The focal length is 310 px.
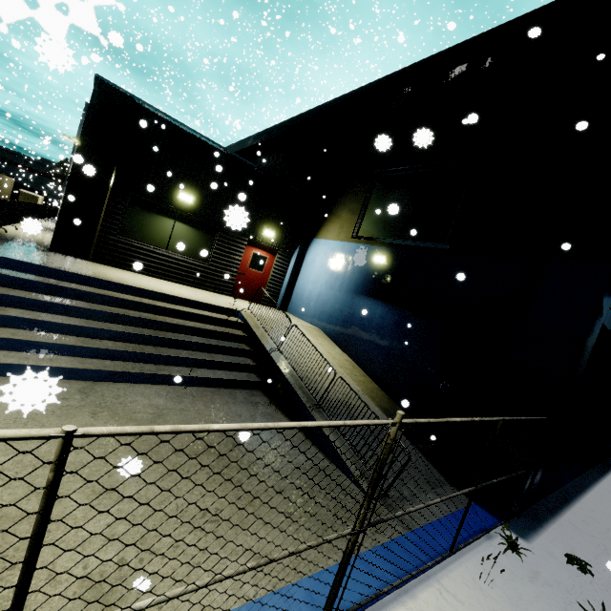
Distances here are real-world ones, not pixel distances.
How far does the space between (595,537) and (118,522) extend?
880cm

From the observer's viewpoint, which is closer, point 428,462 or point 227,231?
point 428,462

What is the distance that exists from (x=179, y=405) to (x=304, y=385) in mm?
2770

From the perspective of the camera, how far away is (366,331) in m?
10.2

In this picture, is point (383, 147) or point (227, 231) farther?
point (227, 231)

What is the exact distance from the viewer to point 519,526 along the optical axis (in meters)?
5.70

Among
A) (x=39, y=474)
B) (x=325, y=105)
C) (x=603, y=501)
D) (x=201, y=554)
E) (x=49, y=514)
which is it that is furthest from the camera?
(x=325, y=105)

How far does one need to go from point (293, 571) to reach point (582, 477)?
11.3 meters

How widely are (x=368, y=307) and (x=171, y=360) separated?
20.6ft

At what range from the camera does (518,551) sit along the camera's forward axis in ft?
16.0

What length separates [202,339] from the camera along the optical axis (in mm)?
8078

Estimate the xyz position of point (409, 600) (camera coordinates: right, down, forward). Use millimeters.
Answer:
(1158, 3302, 3414)

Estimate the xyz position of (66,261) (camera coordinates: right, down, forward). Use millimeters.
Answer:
(-6440, -1195, 8227)

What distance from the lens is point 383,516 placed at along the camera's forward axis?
466 cm

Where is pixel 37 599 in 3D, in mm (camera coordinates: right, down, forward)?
(-2070, 2269, 2361)

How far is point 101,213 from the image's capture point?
30.1ft

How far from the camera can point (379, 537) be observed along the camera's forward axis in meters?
4.18

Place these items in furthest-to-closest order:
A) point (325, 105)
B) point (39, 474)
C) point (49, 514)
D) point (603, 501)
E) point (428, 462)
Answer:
point (325, 105) > point (603, 501) > point (428, 462) > point (39, 474) > point (49, 514)

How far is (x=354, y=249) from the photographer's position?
37.5ft

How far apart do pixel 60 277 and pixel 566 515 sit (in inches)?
496

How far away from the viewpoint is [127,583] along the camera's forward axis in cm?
266

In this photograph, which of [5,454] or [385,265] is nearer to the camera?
[5,454]

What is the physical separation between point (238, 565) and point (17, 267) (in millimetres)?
7338
